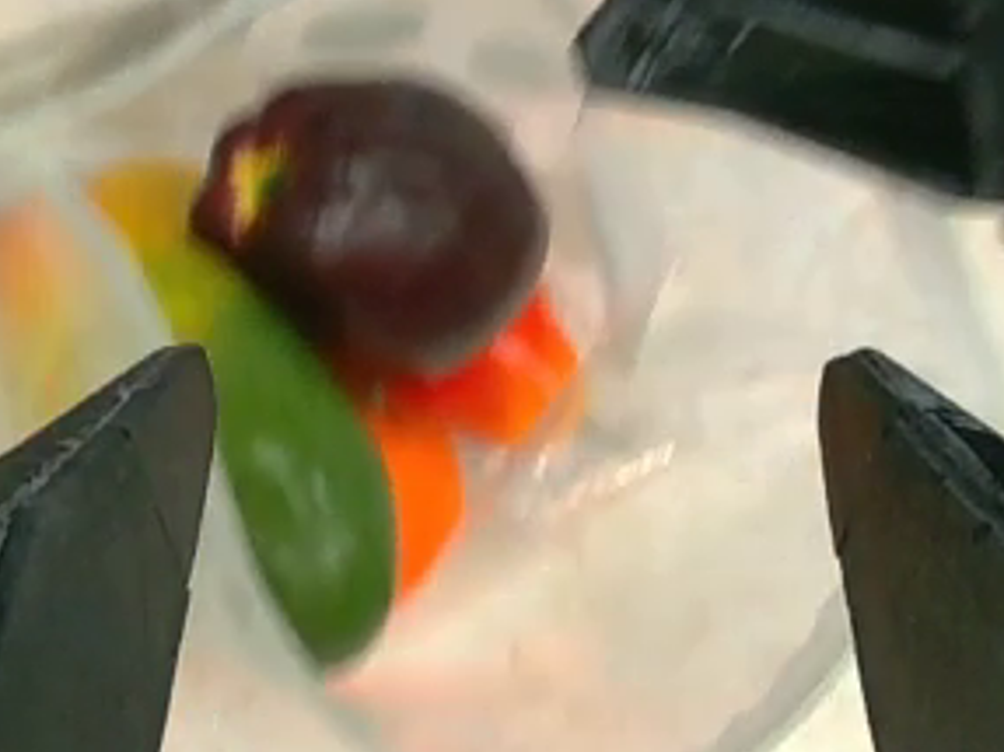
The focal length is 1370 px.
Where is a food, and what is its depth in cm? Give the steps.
Location: (372, 204)
Edge pixels: (263, 104), (504, 328)
Size in pixels = √((504 − 263)² + (328 − 104)²) = 329 px
True size ≈ 7.6 cm
Depth = focal length × true size ÷ size in pixels = 1370 × 7.6 ÷ 329 = 31.6 cm
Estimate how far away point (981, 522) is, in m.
0.097
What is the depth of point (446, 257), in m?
0.301
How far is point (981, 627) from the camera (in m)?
0.096
